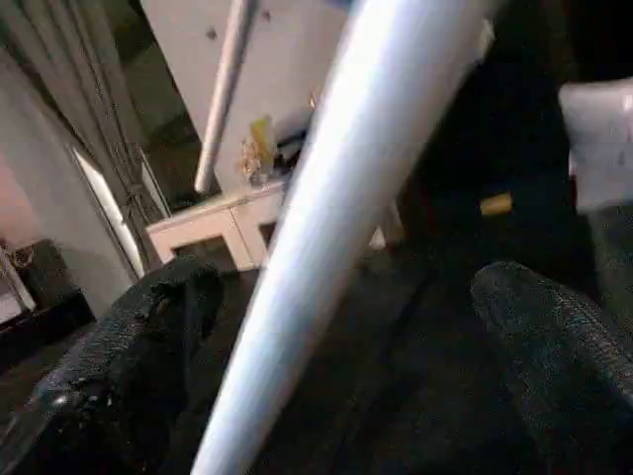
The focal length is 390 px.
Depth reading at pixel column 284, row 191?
743 millimetres
